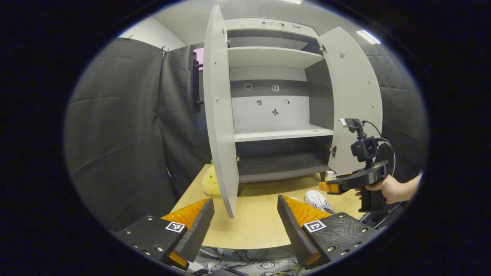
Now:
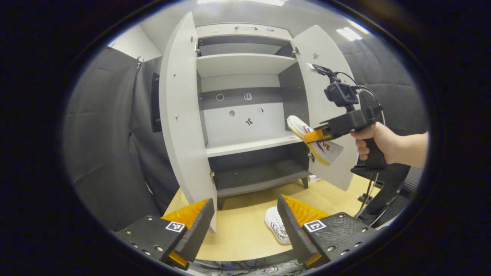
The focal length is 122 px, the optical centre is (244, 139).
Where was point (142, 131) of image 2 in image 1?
[167, 115]
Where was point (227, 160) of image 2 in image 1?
[252, 146]
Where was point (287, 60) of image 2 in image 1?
[315, 56]
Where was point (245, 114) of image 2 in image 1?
[271, 104]
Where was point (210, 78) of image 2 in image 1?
[239, 68]
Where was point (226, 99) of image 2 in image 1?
[254, 89]
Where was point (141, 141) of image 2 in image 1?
[166, 125]
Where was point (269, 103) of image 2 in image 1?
[296, 96]
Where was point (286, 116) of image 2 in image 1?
[311, 110]
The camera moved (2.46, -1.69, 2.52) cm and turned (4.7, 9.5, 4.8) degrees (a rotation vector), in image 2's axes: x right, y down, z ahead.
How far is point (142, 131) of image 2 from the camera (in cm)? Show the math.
In image 1: (167, 115)
Lens distortion: too large to triangulate
Depth by eye ≈ 64.1 cm
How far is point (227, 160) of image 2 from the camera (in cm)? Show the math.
In image 1: (252, 146)
Lens distortion: small
With the camera's turn undone = (252, 146) rotated by (-4.7, -9.5, -4.8) degrees = (233, 156)
Parallax in x = 233 - 227 = 6 px, too small to triangulate
Depth by eye ≈ 68.3 cm
